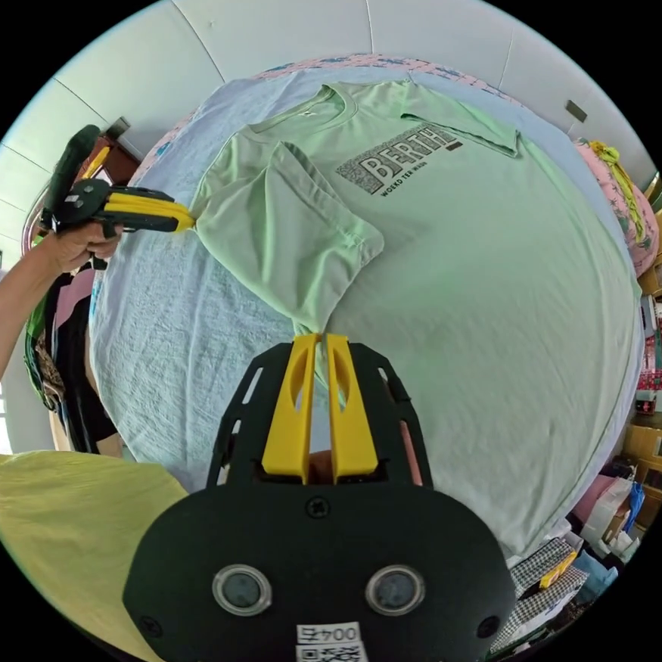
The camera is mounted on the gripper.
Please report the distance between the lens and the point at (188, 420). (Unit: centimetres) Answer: Approximately 19.5 cm
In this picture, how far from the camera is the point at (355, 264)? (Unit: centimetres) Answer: Approximately 18.4 cm
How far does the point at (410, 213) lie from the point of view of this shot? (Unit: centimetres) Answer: Approximately 19.5 cm
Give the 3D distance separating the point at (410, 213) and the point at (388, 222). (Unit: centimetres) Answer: Approximately 2.8 cm
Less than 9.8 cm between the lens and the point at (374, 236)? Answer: No
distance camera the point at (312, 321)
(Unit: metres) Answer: Approximately 0.184 m
